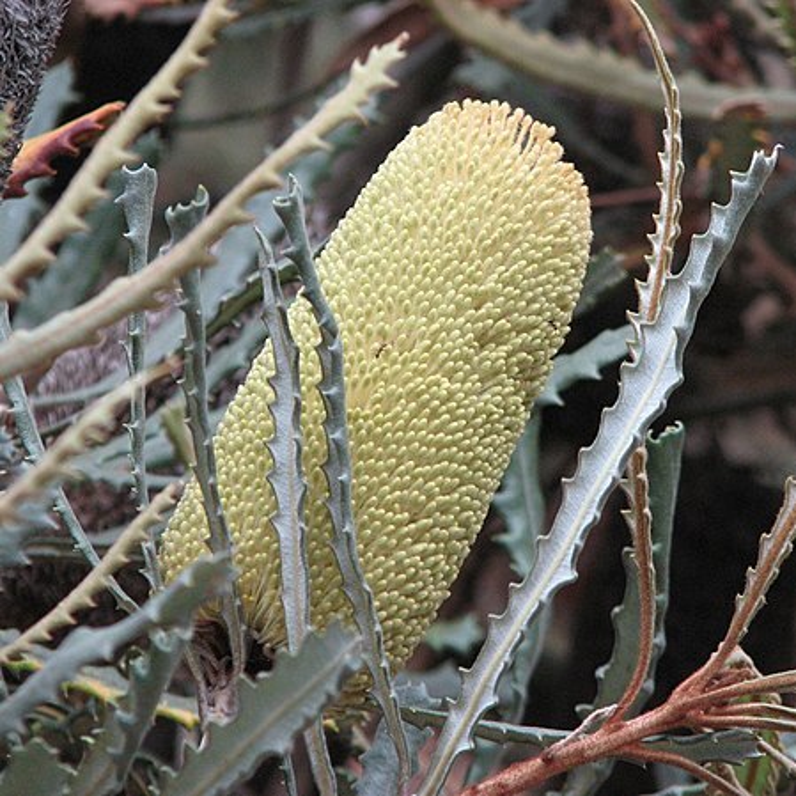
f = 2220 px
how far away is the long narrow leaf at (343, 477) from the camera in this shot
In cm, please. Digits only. 51.0
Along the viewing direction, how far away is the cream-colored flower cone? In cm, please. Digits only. 53.3
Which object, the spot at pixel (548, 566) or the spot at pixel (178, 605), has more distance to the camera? spot at pixel (548, 566)
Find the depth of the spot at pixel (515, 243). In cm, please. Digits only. 54.0
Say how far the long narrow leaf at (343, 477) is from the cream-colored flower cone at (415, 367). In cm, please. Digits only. 3.8
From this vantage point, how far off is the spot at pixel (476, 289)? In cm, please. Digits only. 53.6
